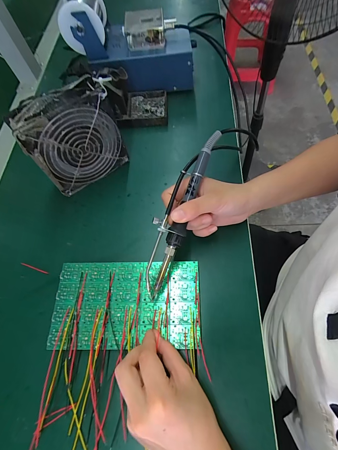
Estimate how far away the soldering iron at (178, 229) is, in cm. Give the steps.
Opposite edges: (217, 130), (148, 293)
True size across the line of sight ≈ 21.3 cm
Apparent size = √((217 − 148)² + (293 − 130)²) = 177 px
Focal length ≈ 230 px
Depth = focal length × true size / apparent size = 230 × 21.3 / 177 = 27.7 cm
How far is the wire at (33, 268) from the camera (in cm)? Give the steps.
Opposite edges: (20, 262), (48, 274)
True size across the line of sight ≈ 4.0 cm
Apparent size = √((48 − 20)² + (274 − 262)²) = 30 px
Depth = focal length × true size / apparent size = 230 × 4.0 / 30 = 30.7 cm
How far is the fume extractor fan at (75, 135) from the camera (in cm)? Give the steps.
Opposite edges: (11, 133), (111, 79)
True size across the line of sight ≈ 16.1 cm
Apparent size = √((111 − 11)² + (133 − 79)²) = 114 px
Depth = focal length × true size / apparent size = 230 × 16.1 / 114 = 32.5 cm
